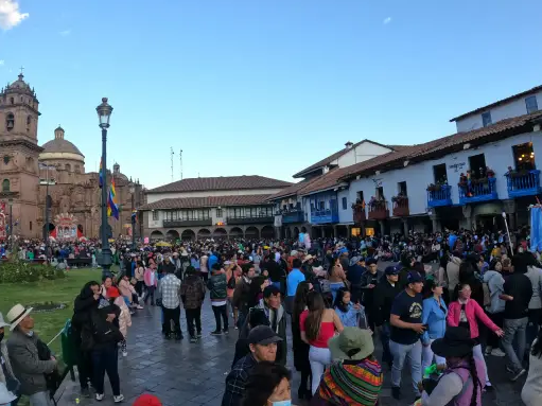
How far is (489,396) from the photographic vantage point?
6.08 meters

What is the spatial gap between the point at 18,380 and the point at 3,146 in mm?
64386

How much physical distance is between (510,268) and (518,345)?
1.31 m

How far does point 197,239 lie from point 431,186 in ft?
124

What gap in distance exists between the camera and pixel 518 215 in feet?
63.8

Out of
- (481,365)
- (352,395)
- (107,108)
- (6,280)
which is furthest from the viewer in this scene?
(6,280)

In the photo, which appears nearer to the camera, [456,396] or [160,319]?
[456,396]

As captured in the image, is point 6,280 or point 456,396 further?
point 6,280

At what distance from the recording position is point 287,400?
2.66m

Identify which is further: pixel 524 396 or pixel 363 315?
pixel 363 315

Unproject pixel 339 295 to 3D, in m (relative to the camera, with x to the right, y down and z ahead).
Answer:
(0.98, 1.32, 6.50)

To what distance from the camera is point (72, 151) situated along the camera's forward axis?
2801 inches

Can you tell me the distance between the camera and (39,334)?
9918 mm

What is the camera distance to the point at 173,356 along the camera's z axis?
336 inches

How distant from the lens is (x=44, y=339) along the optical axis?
9541 mm

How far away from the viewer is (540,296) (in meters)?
6.99

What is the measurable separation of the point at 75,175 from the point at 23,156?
10.2 meters

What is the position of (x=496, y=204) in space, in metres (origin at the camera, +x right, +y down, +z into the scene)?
(9.83, 0.04, 20.06)

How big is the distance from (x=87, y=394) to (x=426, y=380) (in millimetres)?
5038

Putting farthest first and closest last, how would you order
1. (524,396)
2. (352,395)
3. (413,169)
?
(413,169)
(524,396)
(352,395)

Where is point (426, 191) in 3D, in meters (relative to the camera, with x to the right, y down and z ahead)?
(7.99, -0.61, 23.48)

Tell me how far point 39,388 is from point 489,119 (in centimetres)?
2655

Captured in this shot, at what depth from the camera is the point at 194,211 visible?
56.5 metres
